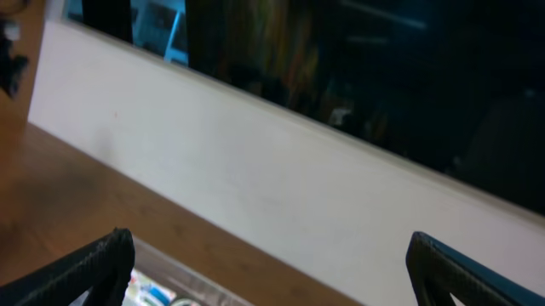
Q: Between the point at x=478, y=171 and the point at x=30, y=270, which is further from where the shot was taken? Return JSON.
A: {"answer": "point at x=478, y=171"}
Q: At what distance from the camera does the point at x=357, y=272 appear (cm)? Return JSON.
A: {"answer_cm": 71}
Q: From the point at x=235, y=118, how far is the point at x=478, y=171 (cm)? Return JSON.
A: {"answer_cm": 61}
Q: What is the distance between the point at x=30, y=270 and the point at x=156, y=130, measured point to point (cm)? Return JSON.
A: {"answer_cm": 45}
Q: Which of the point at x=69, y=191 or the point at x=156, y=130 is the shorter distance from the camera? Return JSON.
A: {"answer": "point at x=69, y=191"}
